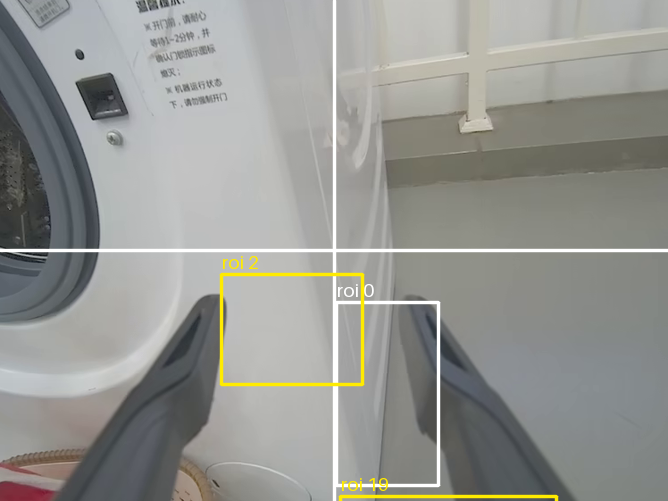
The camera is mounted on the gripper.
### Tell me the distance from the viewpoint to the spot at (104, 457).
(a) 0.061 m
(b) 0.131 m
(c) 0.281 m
a

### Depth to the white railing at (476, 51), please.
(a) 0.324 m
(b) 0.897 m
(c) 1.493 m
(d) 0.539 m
b

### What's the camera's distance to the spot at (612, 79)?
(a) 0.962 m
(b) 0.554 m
a

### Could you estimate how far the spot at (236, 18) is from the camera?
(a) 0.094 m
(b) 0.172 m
b

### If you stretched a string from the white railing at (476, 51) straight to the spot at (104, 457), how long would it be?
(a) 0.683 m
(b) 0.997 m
b

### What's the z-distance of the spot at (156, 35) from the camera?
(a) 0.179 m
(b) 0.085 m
a

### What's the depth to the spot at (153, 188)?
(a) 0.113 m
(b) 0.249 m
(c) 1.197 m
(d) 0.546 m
b

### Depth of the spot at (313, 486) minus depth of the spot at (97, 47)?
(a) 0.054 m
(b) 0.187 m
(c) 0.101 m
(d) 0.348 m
b

